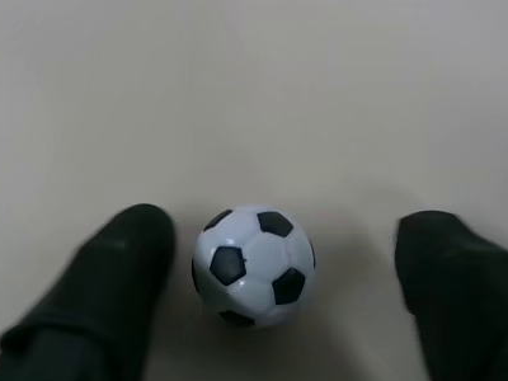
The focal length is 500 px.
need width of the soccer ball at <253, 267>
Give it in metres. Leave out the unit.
0.021
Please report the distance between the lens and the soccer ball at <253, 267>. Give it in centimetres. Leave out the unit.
8.3
